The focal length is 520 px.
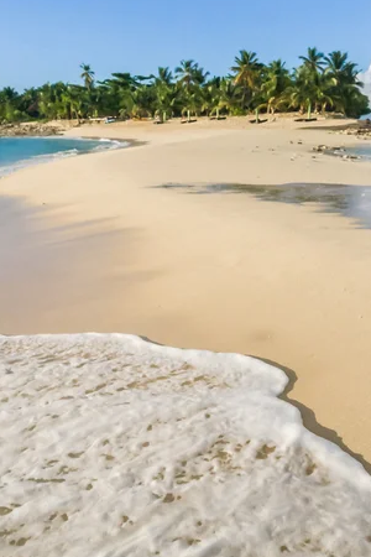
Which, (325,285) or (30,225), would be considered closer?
(325,285)

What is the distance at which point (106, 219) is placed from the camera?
10547 mm

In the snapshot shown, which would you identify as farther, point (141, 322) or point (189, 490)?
point (141, 322)

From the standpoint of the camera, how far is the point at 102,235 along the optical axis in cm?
914

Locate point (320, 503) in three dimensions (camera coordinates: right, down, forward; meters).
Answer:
(0.70, 1.16, 2.66)

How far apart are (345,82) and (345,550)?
66.3 m

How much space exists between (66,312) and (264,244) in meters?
3.24

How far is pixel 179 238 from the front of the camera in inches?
334

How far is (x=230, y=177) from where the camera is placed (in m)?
17.1

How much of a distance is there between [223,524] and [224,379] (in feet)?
5.04

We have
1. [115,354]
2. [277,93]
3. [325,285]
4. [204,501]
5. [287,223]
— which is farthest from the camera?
[277,93]

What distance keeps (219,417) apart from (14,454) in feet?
4.26

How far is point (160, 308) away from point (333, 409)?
96.9 inches

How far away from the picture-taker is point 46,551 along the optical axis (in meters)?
2.43

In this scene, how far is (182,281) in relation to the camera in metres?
6.32

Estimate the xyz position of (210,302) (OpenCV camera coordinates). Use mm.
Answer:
(275, 259, 5563)

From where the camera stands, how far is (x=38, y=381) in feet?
13.4

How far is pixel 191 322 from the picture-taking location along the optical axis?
515 centimetres

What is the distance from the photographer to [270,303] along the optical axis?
17.7 feet

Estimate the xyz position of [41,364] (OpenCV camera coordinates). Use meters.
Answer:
(-1.20, 0.71, 4.35)

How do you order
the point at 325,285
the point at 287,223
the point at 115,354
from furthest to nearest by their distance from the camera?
the point at 287,223, the point at 325,285, the point at 115,354

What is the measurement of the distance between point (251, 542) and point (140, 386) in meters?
1.71

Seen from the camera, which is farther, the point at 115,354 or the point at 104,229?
the point at 104,229
